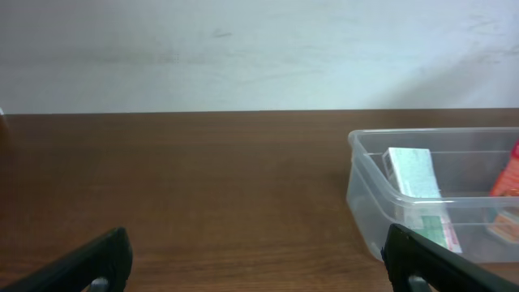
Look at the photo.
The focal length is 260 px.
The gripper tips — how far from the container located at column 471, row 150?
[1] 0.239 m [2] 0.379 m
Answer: 2
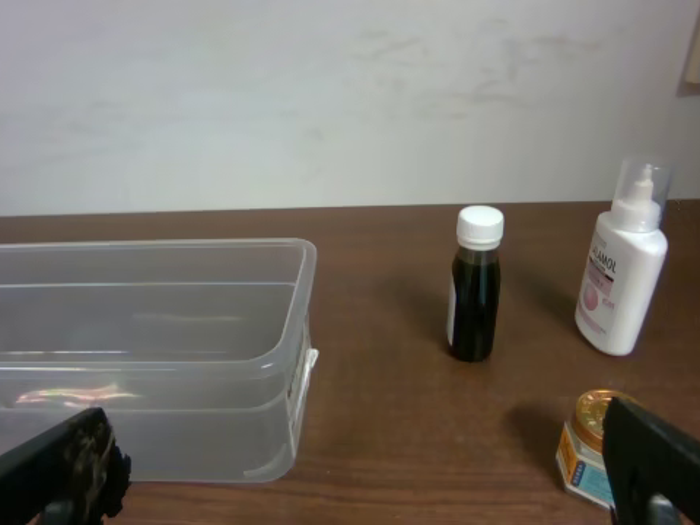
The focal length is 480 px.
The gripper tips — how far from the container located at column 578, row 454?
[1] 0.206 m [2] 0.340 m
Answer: 1
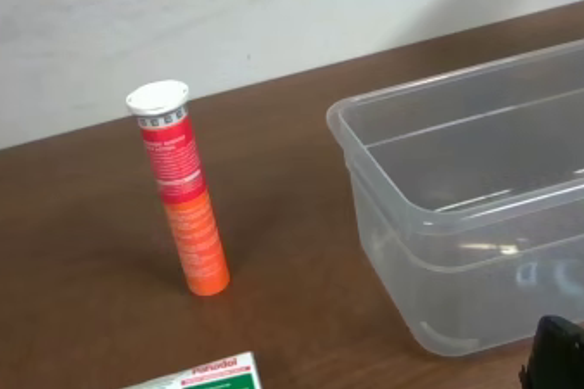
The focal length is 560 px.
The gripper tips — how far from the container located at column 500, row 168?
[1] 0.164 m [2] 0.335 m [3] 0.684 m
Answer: 2
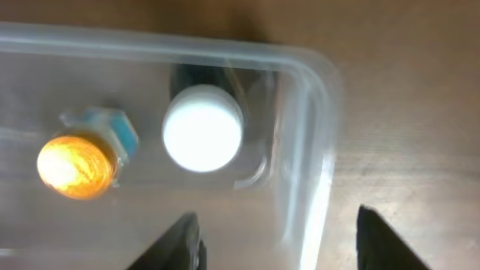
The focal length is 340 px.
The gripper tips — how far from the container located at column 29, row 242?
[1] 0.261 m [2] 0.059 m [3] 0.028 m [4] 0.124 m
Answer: 1
